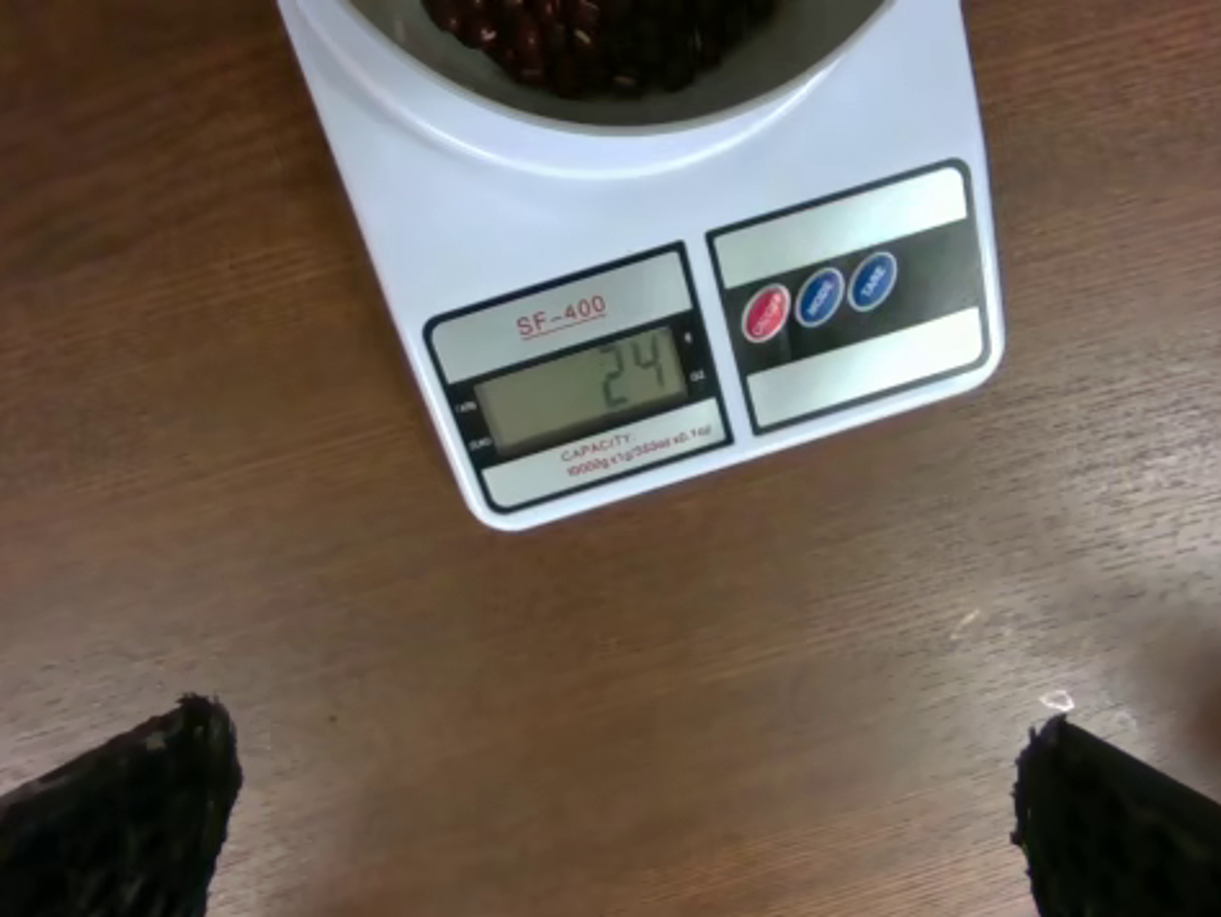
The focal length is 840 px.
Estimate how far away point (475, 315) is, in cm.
20.7
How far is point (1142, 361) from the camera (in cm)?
25.0
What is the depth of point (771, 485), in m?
0.249
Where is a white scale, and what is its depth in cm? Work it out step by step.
Location: (701, 294)
Edge pixels: (379, 272), (972, 90)
Size in the image = √((972 - 379)² + (272 - 90)²) = 620 px
Physical size ≈ 15.2 cm
Depth = focal length × physical size / size in the image = 840 × 15.2 / 620 = 20.6 cm
